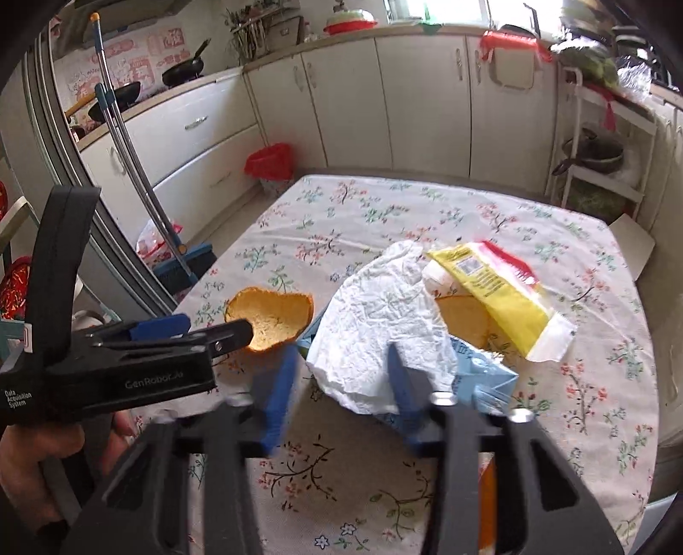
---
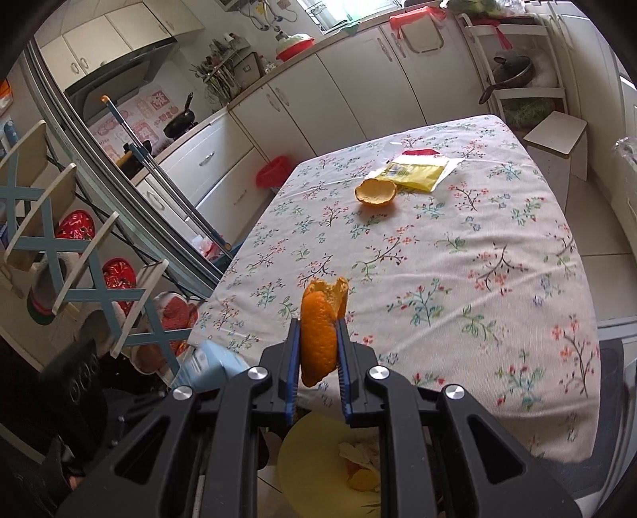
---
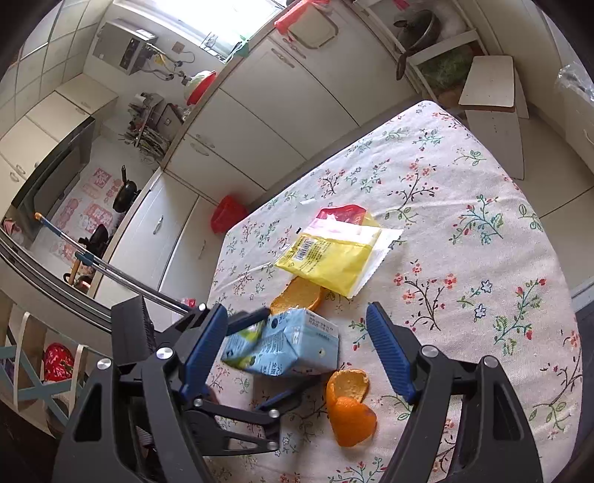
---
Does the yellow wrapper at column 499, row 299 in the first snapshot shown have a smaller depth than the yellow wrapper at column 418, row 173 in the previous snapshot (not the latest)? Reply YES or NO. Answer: YES
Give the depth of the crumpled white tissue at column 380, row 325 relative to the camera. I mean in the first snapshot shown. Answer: 0.146m
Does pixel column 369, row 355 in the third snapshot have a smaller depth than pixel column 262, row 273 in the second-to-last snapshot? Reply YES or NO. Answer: YES
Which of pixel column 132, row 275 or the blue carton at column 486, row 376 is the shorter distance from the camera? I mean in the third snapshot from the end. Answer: the blue carton at column 486, row 376
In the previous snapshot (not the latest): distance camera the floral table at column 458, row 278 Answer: 0.189m
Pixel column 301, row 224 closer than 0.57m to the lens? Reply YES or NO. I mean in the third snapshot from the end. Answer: YES
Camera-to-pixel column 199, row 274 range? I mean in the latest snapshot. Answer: 1.332m
